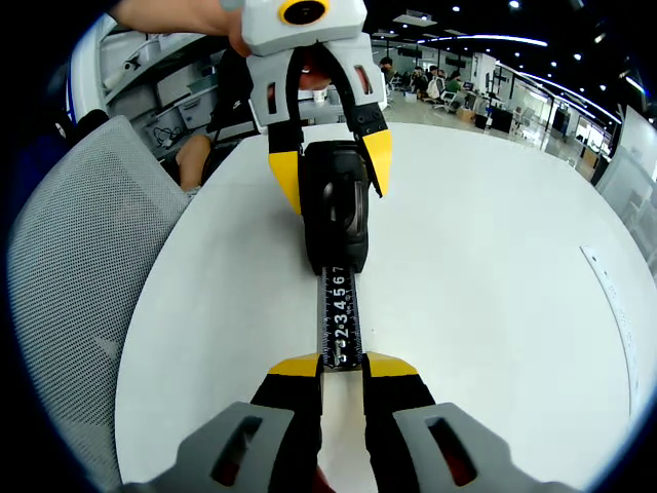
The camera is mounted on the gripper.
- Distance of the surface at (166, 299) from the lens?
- 16.0cm.
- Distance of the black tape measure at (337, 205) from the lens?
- 13.6cm.
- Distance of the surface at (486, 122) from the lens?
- 294.1cm.
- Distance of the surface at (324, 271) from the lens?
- 15.6cm.
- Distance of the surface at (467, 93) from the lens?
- 315.0cm.
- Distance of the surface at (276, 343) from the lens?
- 13.6cm.
